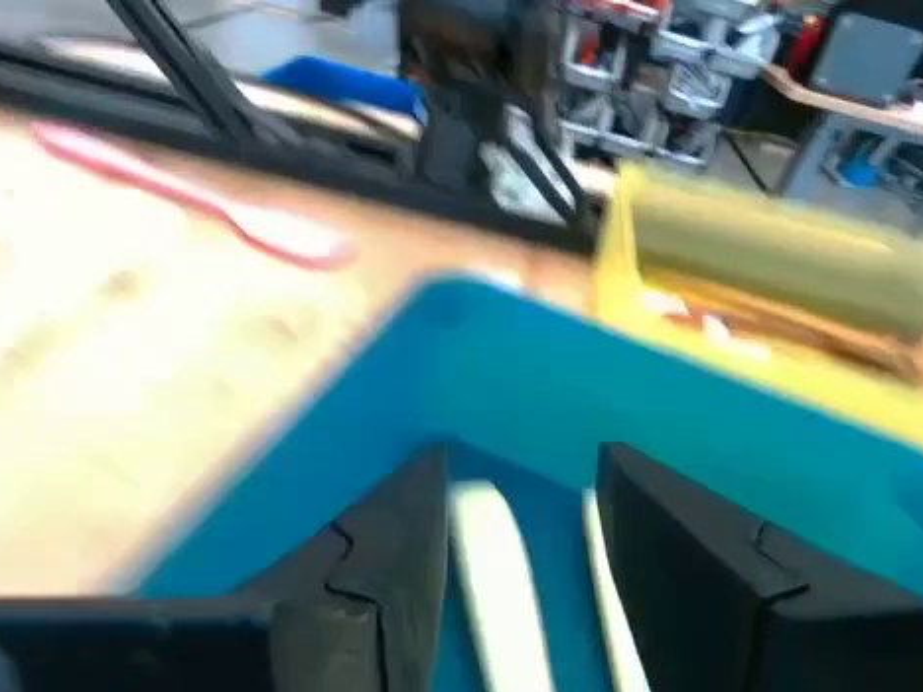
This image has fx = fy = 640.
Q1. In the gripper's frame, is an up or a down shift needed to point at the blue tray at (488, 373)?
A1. Down

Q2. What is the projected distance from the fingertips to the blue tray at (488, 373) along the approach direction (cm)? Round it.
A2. Roughly 12 centimeters

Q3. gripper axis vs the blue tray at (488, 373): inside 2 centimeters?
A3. No

